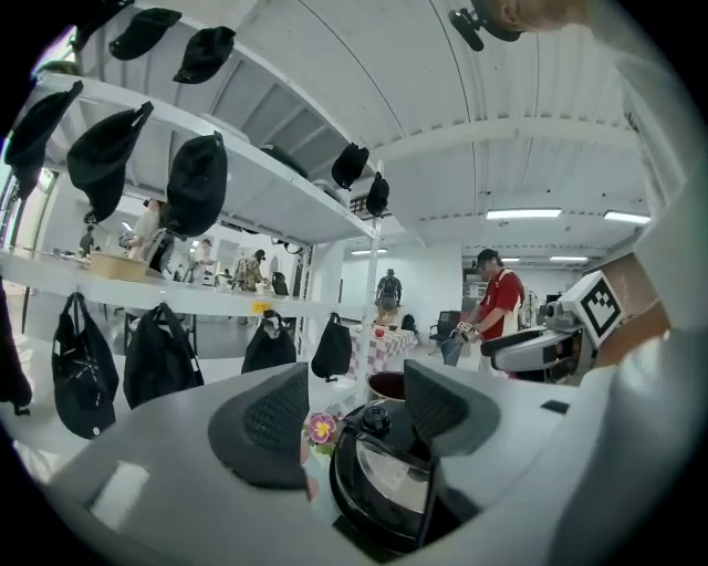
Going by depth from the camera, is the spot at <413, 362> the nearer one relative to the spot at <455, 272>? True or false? True
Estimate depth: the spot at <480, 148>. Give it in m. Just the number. 1.40
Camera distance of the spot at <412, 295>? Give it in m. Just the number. 4.31
